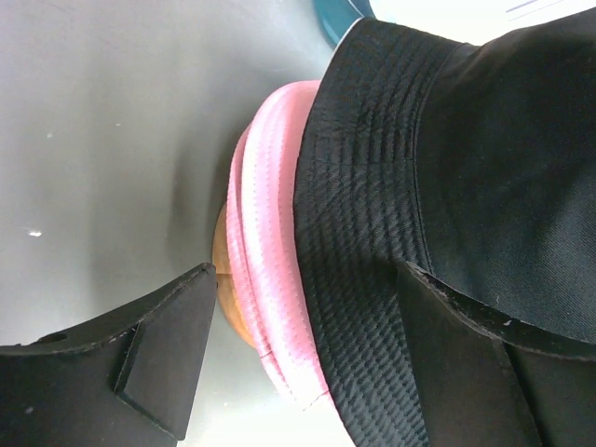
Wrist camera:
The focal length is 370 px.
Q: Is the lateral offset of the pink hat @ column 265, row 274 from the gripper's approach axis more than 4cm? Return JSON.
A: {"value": false}
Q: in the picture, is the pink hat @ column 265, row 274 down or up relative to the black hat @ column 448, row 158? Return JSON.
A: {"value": "down"}
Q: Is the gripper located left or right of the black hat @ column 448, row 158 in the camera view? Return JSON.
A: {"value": "left"}
